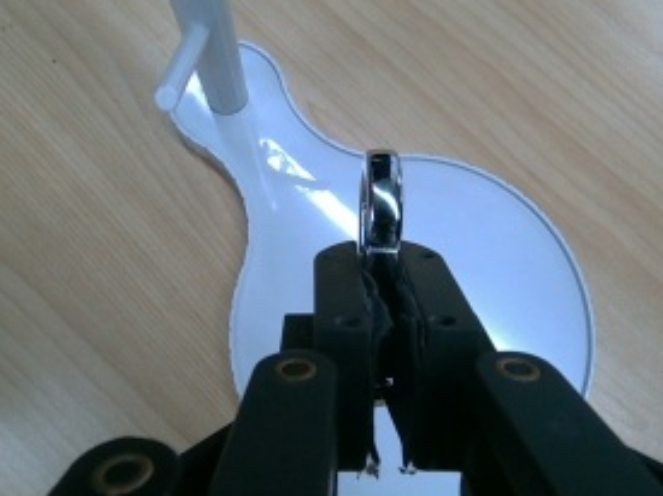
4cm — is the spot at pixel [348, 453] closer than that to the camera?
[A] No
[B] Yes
A
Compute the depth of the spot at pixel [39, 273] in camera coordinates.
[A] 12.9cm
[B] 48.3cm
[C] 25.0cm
C
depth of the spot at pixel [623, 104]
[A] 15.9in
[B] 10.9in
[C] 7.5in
B
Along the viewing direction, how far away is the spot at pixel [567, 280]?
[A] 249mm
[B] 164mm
A
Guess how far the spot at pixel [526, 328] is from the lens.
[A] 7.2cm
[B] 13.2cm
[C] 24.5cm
C
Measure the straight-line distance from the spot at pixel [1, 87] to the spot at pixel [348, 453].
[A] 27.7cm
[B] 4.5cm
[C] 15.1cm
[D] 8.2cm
A
